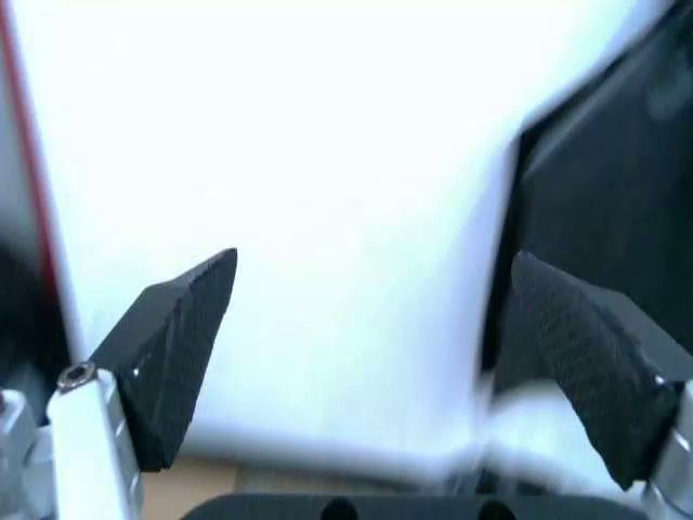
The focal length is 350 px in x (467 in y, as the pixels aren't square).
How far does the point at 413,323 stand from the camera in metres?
0.495

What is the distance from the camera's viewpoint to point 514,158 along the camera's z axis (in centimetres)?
40.3

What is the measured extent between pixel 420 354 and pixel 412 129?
23.9 cm

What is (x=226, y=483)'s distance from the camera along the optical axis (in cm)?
56.8

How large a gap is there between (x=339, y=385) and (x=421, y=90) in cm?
33.0

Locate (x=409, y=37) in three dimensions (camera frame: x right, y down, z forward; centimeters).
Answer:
(7.5, -19.0, 39.7)

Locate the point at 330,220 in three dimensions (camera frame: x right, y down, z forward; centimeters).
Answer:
(-1.7, -4.0, 46.1)

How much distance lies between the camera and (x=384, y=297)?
48.7cm

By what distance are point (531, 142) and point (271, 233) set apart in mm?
328

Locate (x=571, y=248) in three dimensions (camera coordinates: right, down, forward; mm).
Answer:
(269, -11, 412)

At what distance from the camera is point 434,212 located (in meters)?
0.451

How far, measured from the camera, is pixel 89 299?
51.4 cm

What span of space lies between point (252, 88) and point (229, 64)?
34mm

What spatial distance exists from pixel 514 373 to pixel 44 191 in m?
0.658

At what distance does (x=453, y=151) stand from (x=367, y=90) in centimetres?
11.8

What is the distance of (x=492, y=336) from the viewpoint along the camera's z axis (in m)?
0.454

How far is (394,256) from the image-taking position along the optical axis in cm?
47.0

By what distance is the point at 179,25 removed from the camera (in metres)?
0.407

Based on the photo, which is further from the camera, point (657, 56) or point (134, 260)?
point (134, 260)

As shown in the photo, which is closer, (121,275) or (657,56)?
(657,56)
